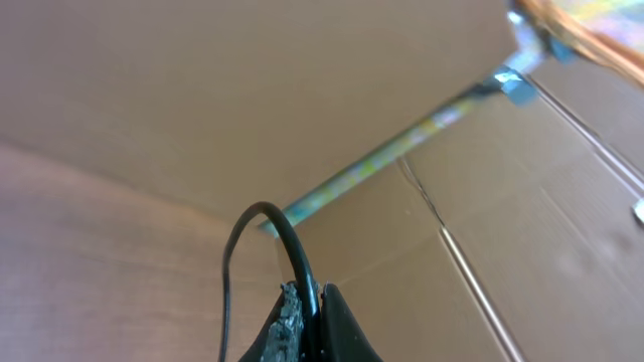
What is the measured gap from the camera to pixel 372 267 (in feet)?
2.428

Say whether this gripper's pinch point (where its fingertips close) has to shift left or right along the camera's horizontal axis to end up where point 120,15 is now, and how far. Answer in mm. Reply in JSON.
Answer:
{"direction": "left", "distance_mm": 264}

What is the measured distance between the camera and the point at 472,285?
602mm

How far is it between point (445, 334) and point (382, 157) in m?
0.410

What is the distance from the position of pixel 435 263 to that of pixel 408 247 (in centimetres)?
6.7

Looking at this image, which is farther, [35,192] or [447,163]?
[447,163]

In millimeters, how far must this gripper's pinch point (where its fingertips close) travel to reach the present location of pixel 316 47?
514

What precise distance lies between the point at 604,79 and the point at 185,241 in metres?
0.850

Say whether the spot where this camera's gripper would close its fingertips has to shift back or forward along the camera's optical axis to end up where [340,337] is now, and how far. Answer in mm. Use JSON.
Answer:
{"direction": "back", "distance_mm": 33}

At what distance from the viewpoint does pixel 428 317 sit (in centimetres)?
63.0

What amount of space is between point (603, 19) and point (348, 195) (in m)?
0.623

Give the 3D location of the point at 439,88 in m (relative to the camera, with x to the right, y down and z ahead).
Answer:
(0.254, -0.192, 0.690)

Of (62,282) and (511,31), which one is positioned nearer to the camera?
(62,282)

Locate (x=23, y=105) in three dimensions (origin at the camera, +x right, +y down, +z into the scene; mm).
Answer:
(-443, -111, 484)

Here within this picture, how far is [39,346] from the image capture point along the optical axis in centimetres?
40.5

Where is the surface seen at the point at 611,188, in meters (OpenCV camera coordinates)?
(0.475, 0.015, 0.526)

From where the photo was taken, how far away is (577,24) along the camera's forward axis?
0.624 meters

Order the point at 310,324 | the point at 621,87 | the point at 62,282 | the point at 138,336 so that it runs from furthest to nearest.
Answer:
1. the point at 621,87
2. the point at 138,336
3. the point at 62,282
4. the point at 310,324

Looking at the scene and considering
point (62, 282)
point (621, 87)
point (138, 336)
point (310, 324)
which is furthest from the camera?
point (621, 87)

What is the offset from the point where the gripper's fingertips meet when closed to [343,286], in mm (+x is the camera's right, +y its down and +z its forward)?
(58, 218, 677)

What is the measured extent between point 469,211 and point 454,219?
33mm

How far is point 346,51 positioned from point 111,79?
0.376 meters

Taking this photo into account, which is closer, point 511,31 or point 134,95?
point 134,95

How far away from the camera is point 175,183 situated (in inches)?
27.38

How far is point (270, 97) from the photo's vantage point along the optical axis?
592 mm

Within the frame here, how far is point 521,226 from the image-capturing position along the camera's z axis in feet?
1.924

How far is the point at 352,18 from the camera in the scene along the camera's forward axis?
517 millimetres
